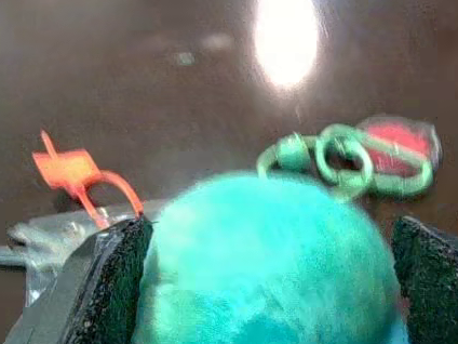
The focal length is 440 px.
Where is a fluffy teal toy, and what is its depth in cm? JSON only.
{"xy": [269, 283], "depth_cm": 9.5}
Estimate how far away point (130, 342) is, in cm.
9.1
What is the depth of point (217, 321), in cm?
9.1
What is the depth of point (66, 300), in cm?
7.6
